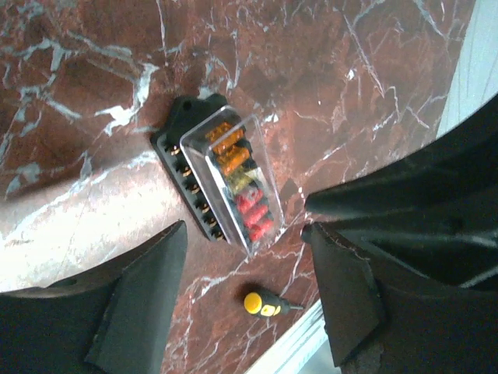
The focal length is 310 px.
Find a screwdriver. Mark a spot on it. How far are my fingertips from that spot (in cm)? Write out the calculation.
Where the fingertips would meet: pixel (237, 224), depth ≈ 15.0 cm
Screwdriver: pixel (261, 303), depth ≈ 27.6 cm
Forward = object depth - fingertip depth = 27.6 - 15.0 = 12.6 cm
Right of the fingertips ≈ 1.7 cm
Down from the fingertips ≈ 8.7 cm
Straight-line distance = sqrt(forward^2 + right^2 + down^2) = sqrt(12.6^2 + 1.7^2 + 8.7^2) = 15.4 cm
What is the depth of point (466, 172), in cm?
14.6
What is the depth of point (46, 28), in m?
0.118
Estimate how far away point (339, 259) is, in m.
0.103
